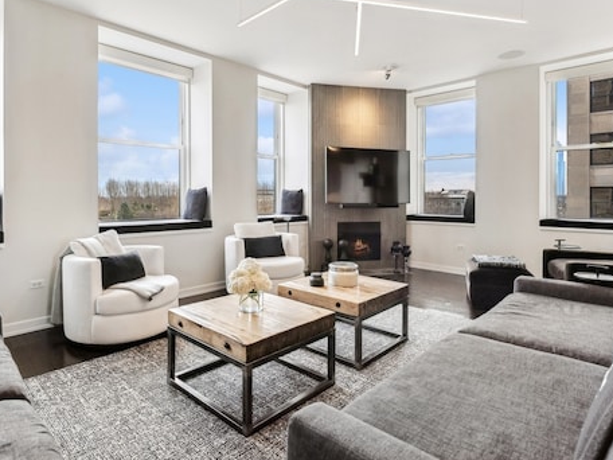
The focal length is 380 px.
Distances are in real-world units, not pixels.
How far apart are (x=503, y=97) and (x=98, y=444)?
19.6 feet

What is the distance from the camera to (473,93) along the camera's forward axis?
5972mm

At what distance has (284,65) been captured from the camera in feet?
16.1

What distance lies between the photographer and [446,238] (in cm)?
619

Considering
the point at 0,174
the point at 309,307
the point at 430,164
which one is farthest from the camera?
the point at 430,164

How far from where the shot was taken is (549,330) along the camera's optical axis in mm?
2107

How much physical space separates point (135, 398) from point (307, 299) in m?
1.34

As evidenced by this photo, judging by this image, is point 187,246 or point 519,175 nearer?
point 187,246

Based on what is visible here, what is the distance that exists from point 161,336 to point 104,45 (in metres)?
3.15

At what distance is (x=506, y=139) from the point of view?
5.50 meters

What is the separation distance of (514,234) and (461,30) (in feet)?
9.45

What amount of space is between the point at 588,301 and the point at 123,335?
3.18 meters

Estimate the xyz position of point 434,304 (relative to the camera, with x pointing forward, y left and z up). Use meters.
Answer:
(4.28, -1.35, -0.79)

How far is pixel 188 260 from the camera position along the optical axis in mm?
4417

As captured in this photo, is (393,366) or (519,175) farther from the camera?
(519,175)

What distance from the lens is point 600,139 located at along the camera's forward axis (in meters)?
5.19

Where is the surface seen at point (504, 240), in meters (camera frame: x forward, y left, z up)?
(5.63, -2.74, -0.12)

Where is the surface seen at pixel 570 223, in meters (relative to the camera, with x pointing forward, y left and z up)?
(5.18, -3.31, 0.10)

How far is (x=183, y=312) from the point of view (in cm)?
228

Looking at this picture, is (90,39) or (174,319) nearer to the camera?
(174,319)

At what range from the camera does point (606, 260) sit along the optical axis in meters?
3.94

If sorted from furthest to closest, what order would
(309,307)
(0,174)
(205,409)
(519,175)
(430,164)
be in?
1. (430,164)
2. (519,175)
3. (0,174)
4. (309,307)
5. (205,409)

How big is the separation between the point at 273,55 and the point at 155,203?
2.35m
